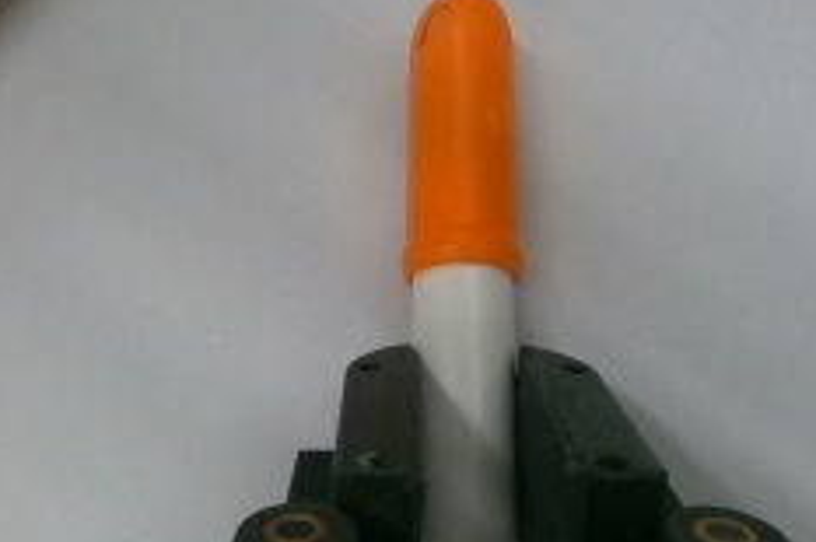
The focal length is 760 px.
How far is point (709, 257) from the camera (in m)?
0.12
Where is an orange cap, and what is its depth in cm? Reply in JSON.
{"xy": [460, 232], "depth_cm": 9.2}
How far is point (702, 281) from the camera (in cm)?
11.9
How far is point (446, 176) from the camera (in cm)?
9.4
